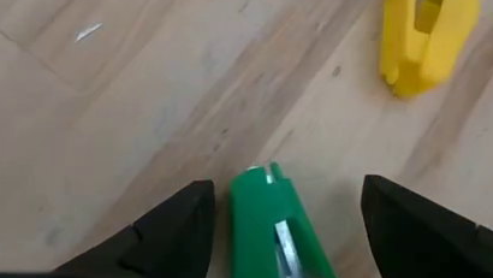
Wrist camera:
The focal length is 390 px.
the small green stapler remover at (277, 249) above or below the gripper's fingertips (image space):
below
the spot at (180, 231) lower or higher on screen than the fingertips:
lower
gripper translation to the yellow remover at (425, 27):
4.2 cm to the right; 4.2 cm up; 2.2 cm forward
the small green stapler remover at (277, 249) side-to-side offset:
0.4 cm to the left
